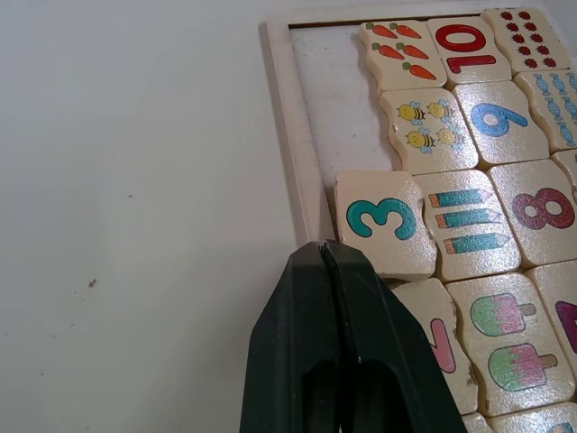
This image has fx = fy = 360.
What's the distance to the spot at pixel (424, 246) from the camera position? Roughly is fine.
11 cm
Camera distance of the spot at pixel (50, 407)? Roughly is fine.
9 cm
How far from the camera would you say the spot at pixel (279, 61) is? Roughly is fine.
14 cm
